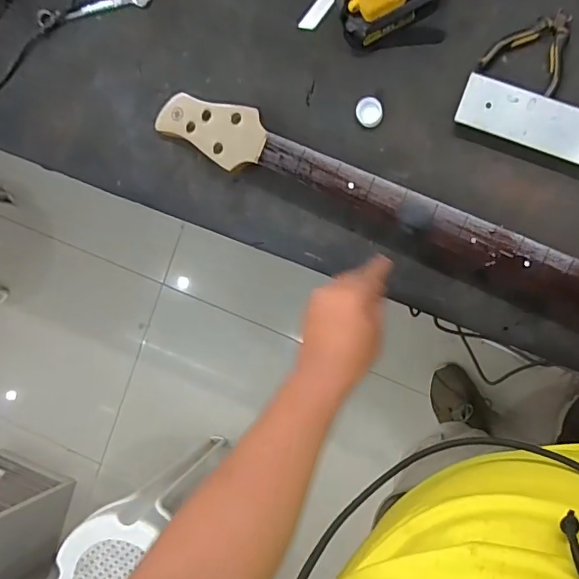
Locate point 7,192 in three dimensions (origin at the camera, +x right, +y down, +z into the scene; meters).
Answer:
(-0.817, -0.268, 1.672)

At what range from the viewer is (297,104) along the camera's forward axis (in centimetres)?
65.7

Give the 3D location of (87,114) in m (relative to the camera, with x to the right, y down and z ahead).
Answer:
(-0.261, -0.228, 0.751)

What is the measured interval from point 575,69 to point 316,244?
14.23 inches

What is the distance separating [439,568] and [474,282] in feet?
1.280

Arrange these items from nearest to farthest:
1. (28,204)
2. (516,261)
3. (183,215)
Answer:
(516,261) → (183,215) → (28,204)

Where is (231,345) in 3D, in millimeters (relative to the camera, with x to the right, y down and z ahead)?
(-178, 206, 1727)

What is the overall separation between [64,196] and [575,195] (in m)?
1.457

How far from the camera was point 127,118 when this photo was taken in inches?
28.67

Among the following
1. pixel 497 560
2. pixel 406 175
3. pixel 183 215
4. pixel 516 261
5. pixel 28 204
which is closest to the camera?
pixel 497 560

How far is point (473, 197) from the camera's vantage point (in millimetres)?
594

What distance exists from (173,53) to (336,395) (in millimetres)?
504

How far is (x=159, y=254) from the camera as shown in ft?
5.081

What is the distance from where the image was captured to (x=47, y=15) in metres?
0.749

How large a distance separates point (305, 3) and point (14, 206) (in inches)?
51.79

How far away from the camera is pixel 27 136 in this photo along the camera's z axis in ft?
2.584

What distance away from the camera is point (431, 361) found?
1.338 m

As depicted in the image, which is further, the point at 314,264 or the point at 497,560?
the point at 314,264

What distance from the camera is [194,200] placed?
0.685 m

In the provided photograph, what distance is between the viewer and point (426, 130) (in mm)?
602

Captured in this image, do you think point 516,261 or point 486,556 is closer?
point 486,556

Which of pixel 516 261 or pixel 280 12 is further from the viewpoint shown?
pixel 280 12

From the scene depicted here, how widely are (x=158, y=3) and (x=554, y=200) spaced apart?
0.559m
